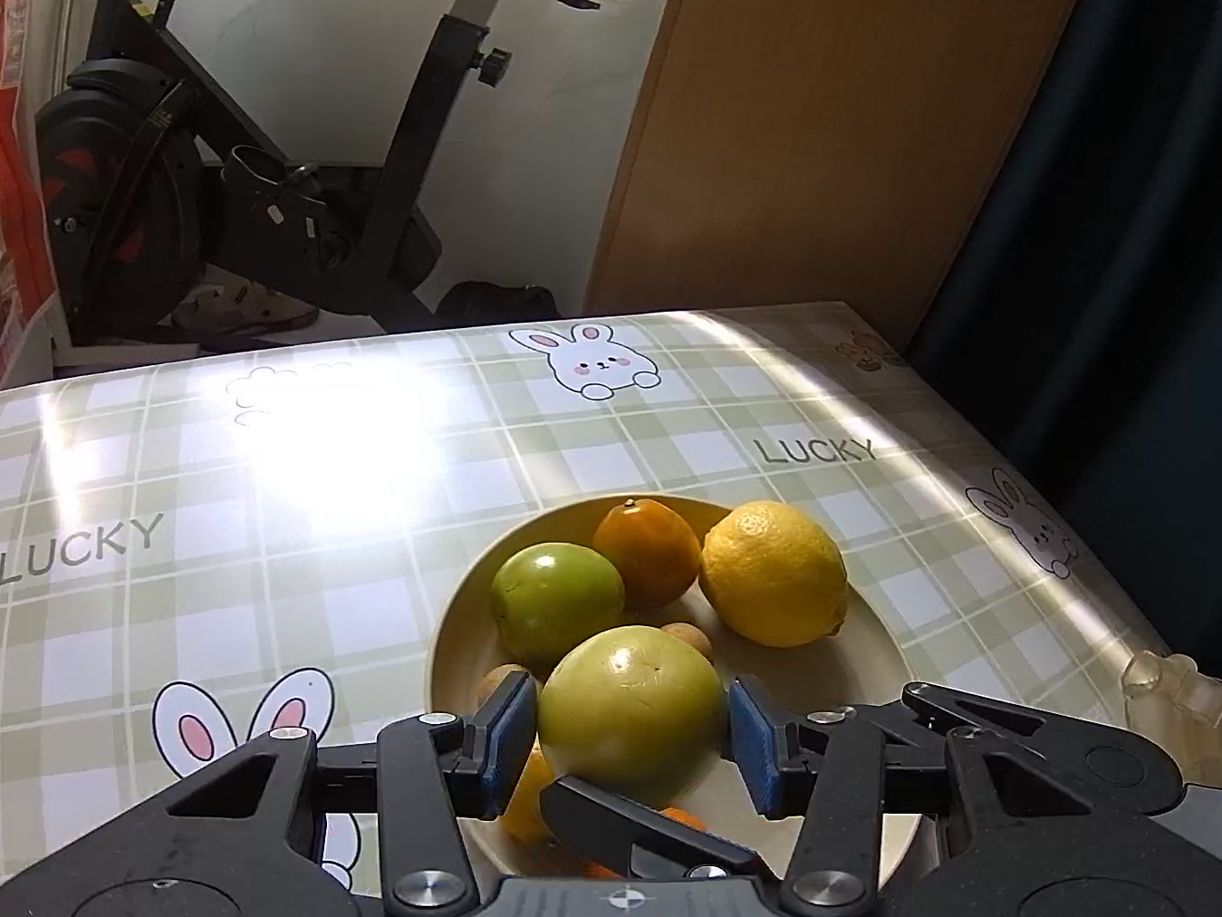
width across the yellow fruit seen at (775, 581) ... 6 cm.
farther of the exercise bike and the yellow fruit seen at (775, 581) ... The exercise bike.
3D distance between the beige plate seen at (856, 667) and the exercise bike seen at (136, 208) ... 112 cm.
